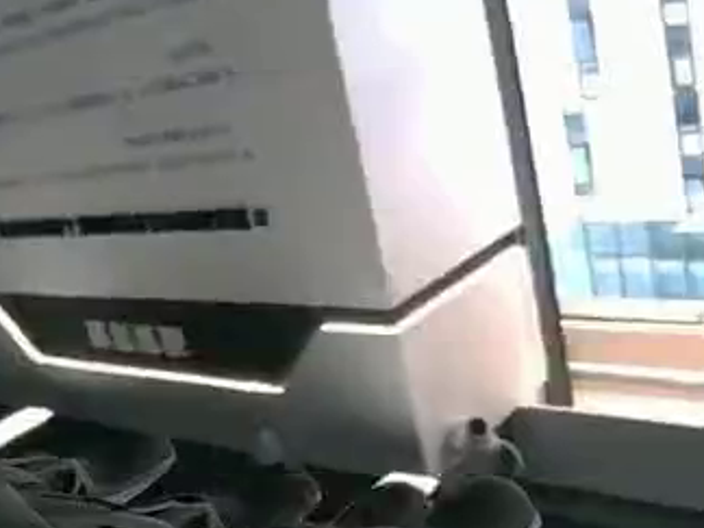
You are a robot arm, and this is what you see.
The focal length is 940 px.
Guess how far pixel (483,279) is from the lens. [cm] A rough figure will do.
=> 353 cm
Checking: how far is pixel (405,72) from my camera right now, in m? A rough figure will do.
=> 3.20 m
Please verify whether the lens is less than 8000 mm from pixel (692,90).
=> yep
